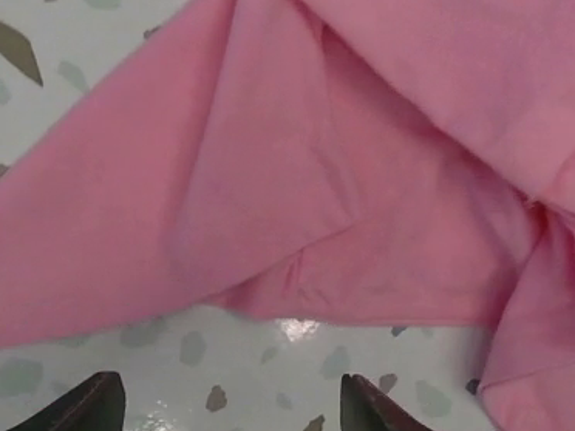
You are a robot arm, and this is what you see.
Relative to the TCP, is the pink cloth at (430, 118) off to the right? Yes.
How far forward until the jaws are level with the pink cloth? Approximately 12.1 centimetres.
